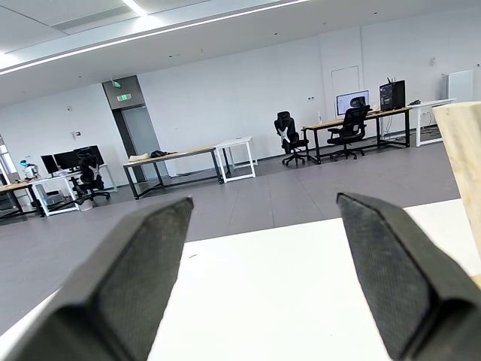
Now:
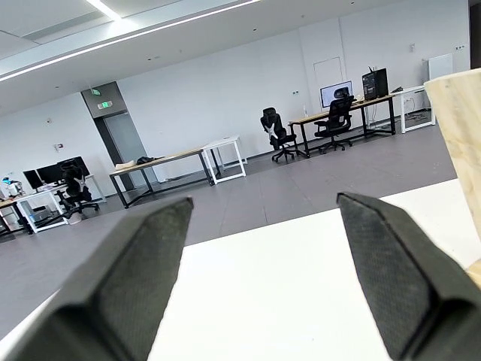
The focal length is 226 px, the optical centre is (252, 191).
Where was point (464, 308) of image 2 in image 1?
on the gripper
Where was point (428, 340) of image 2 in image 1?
on the gripper
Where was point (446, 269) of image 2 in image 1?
on the gripper
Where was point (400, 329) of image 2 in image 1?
on the gripper
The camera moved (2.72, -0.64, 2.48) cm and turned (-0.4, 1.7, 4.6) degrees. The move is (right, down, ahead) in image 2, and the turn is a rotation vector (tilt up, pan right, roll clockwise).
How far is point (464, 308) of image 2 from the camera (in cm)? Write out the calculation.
Match in image 1: it moves with the camera, so can't triangulate
Depth by eye ≈ 4.3 cm
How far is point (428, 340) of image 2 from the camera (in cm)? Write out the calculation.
Match in image 1: it moves with the camera, so can't triangulate
Depth by eye ≈ 5.0 cm
